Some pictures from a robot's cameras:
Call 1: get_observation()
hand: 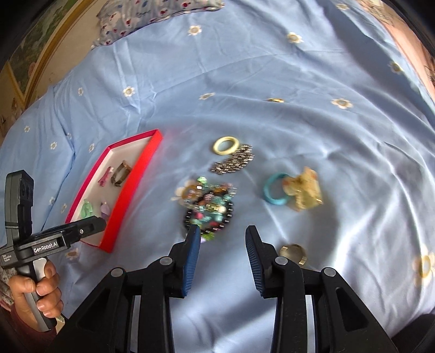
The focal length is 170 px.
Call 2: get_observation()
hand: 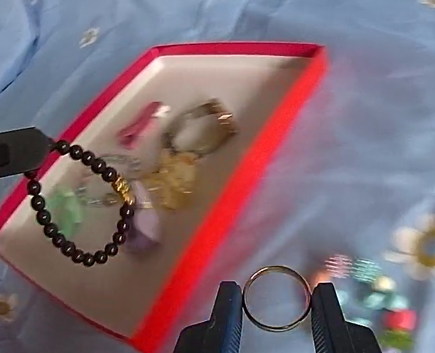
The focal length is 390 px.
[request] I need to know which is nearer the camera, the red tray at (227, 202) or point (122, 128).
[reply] The red tray at (227, 202).
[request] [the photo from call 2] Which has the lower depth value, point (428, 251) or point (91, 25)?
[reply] Point (428, 251).
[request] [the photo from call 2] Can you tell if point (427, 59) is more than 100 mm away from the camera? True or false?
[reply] True.
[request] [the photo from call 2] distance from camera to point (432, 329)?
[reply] 147 mm.
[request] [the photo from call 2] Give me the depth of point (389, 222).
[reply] 201 mm.
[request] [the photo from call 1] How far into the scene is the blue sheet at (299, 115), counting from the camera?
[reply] 229 mm.
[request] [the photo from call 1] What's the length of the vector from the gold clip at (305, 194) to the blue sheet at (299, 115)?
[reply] 153 mm.
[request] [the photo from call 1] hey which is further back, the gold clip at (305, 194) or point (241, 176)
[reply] Point (241, 176).
